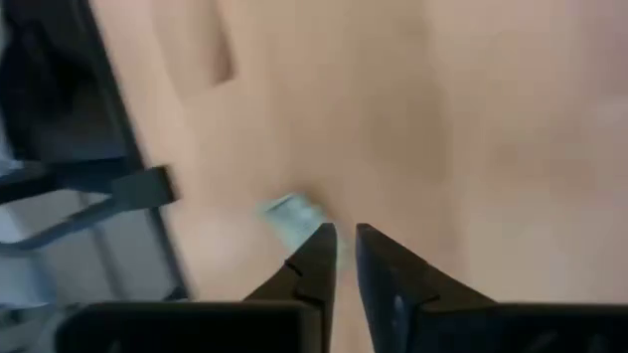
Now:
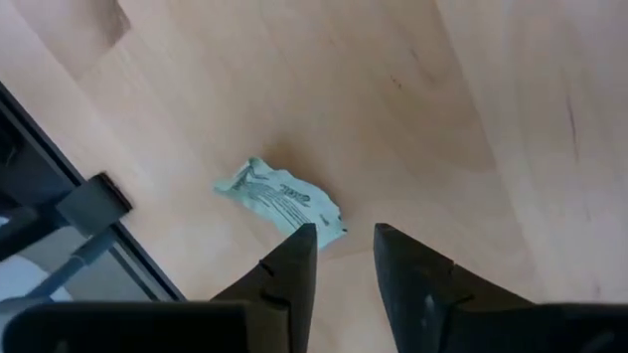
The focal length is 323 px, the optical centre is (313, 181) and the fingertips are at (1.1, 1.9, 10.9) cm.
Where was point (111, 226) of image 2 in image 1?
[152, 209]
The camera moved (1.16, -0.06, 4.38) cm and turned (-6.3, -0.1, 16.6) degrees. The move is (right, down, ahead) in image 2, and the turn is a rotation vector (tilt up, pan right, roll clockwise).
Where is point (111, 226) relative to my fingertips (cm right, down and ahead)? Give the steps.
Match in image 1: (152, 209)
Lens distortion: small
Without the rotation = (152, 209) rotated by (6.3, 0.1, -16.6) degrees = (164, 218)
Disparity in x = 164 − 111 = 53 px
Pixels from centre = 164 − 313 = -149 px
Depth = (focal length × move right − pixels from centre × move ahead) / disparity = (323 × 1.16 − (-149) × 4.38) / 53 = (374.68 − (-652.62)) / 53 = 1027.3 / 53 = 19.4 cm
Right of the camera = (x − centre x) × depth / focal length = (111 − 313) × 19.4 / 323 = -12.1 cm
Down from the camera = (y − centre y) × depth / focal length = (226 − 181) × 19.4 / 323 = 2.7 cm
Offset = (right, down, depth) − fingertips = (-12.1, 2.7, 19.4) − (1.1, 1.9, 10.9) = (-13.2, 0.8, 8.5) cm
Between the fingers? no
